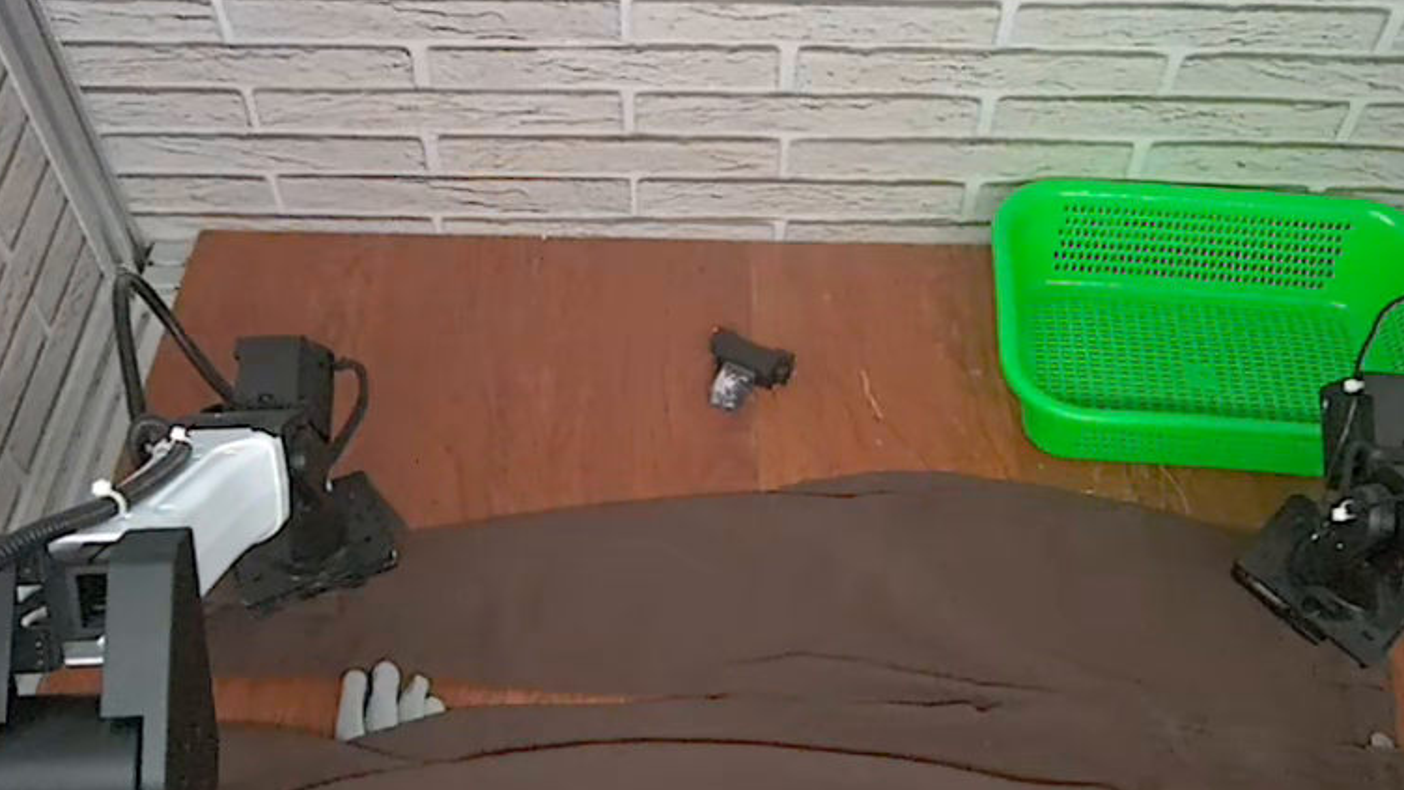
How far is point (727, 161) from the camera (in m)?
1.209
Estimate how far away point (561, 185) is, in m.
1.221
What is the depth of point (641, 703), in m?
0.956
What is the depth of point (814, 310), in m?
1.224
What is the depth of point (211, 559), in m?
0.631
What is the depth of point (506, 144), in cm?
119.0
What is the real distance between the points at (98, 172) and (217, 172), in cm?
9.8
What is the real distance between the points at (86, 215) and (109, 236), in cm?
3.5
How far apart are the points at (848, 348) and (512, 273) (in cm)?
31.4
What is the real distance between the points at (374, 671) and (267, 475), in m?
0.280
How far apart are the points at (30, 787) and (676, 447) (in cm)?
65.2
